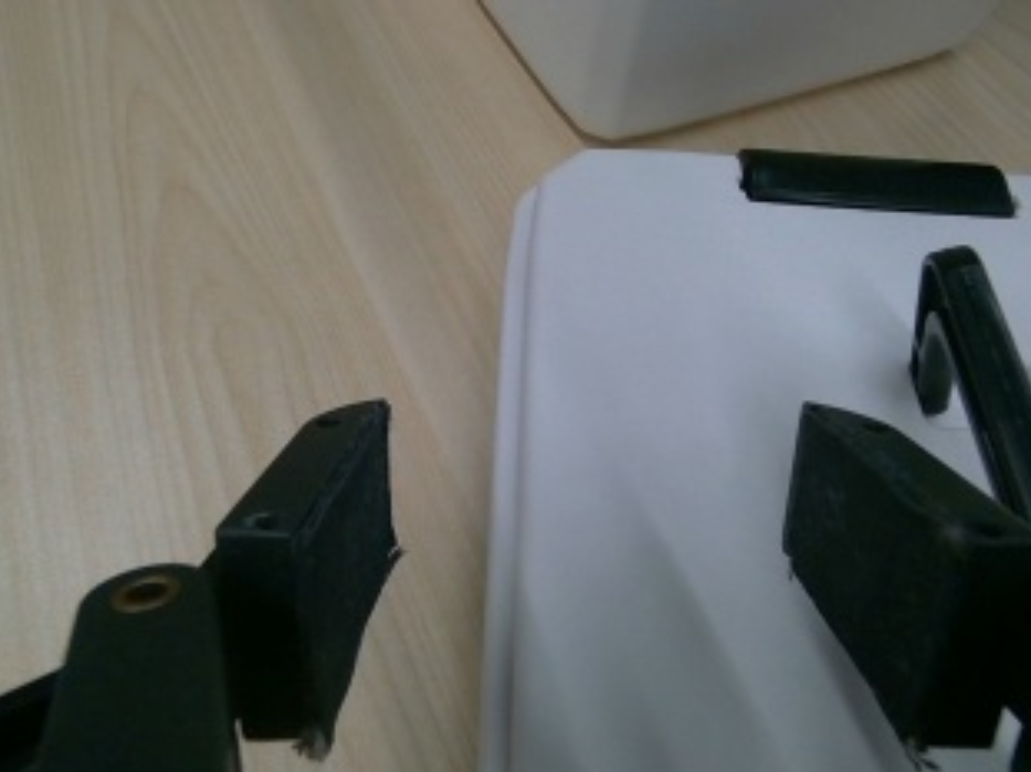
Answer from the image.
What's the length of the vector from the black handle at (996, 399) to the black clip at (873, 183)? around 9.3 centimetres
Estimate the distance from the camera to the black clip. around 17.7 centimetres
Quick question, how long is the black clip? around 7.0 centimetres
